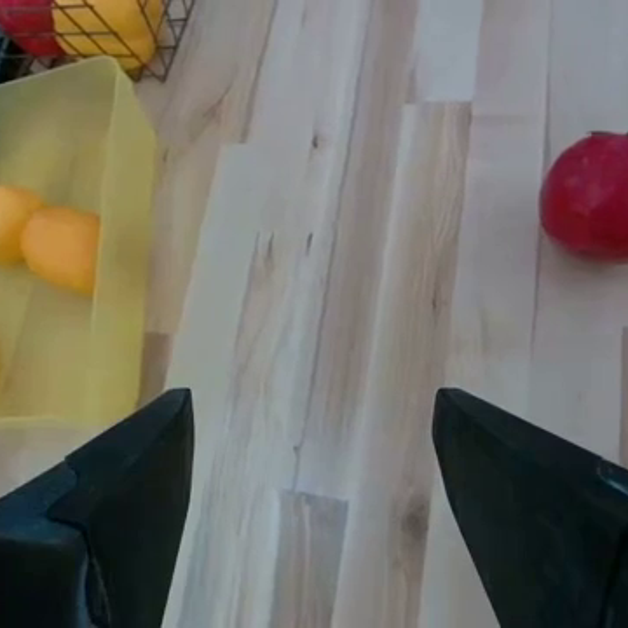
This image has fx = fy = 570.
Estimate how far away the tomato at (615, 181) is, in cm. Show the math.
Real size ≈ 6.1 cm
Opposite edges: (615, 133), (615, 260)
Size in the image = 260 - 133 = 127 px
Distance from the camera = focal length · real size / size in the image = 570 · 6.1 / 127 = 27.4 cm
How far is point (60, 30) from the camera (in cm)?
43.2
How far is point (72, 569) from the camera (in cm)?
5.6
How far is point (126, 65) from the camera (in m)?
0.453
